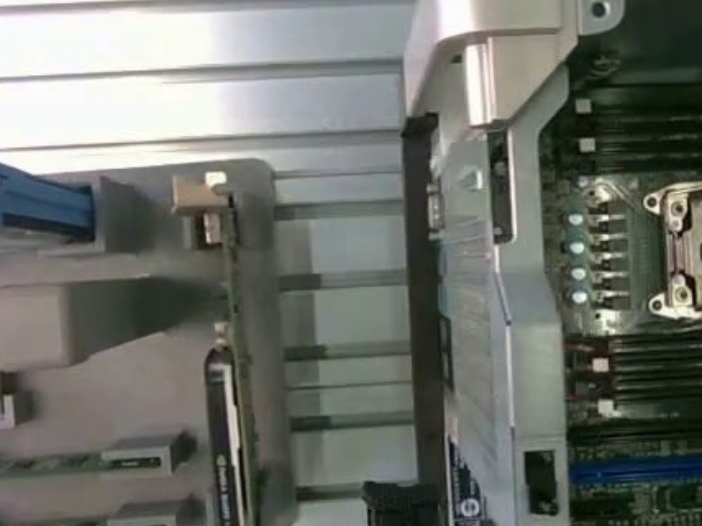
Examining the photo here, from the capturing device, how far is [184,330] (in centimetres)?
35.7

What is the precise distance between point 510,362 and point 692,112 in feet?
0.751

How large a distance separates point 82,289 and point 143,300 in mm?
95

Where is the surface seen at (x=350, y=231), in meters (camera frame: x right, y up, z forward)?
(0.000, 0.017, 0.365)

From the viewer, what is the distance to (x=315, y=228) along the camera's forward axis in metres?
0.365

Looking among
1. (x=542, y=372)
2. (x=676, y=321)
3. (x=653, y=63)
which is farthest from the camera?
(x=676, y=321)

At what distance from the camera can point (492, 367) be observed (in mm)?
217

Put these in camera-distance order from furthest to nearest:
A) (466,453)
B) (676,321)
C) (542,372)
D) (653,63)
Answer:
(676,321)
(653,63)
(466,453)
(542,372)

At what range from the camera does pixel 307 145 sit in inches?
14.39

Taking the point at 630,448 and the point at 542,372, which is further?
the point at 630,448

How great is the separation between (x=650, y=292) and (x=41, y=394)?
13.25 inches

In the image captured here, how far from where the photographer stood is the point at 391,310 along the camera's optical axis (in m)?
0.365

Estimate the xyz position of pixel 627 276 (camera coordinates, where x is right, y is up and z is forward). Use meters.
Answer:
(0.150, -0.007, 0.344)

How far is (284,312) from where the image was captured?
36.6 centimetres

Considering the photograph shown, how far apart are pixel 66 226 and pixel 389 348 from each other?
7.02 inches

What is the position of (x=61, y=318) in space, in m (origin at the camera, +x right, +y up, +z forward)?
(-0.097, -0.019, 0.219)

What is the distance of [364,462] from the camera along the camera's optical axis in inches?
14.39

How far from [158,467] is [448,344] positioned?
0.163 m

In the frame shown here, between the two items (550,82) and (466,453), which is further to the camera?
(466,453)

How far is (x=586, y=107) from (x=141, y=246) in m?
0.248

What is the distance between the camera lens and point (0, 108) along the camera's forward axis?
36.6cm

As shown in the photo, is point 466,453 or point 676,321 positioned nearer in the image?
point 466,453

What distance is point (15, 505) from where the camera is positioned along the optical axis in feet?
1.167
